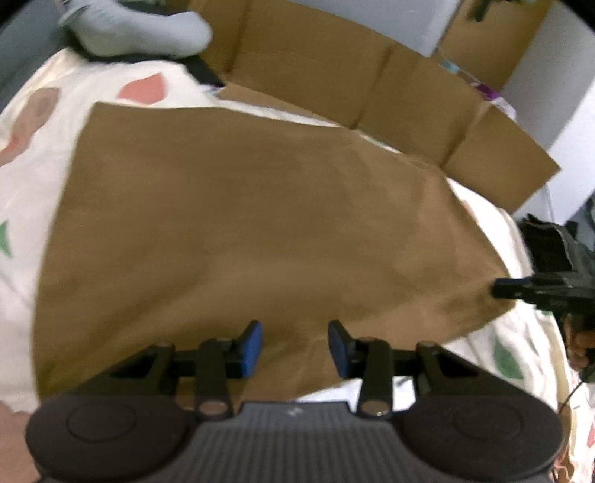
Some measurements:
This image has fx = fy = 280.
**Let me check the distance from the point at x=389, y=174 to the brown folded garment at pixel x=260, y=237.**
0.241 meters.

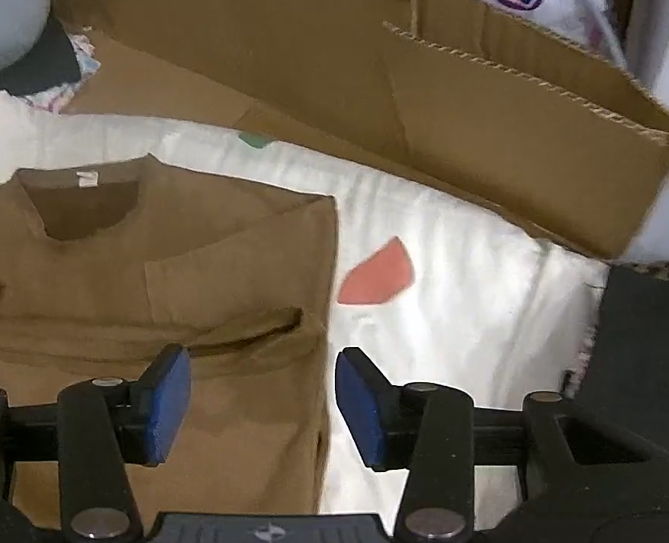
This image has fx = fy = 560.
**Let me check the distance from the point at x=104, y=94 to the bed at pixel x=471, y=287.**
0.558 meters.

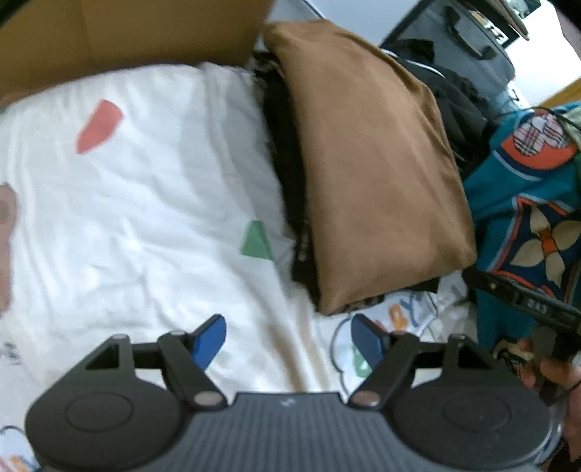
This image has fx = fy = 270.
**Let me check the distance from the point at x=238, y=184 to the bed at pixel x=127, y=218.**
0.114 meters.

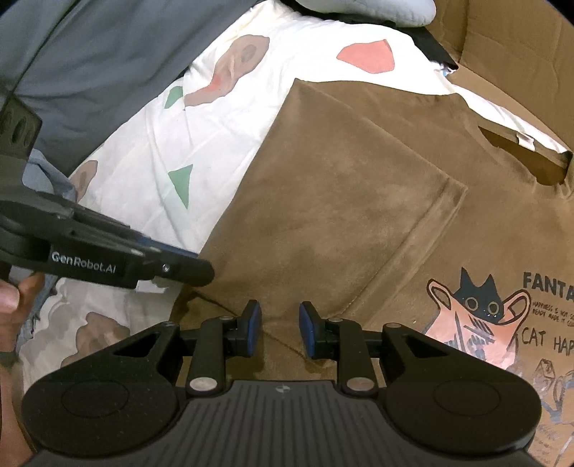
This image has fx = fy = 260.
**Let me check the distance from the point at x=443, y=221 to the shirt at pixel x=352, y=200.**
0.074 meters.

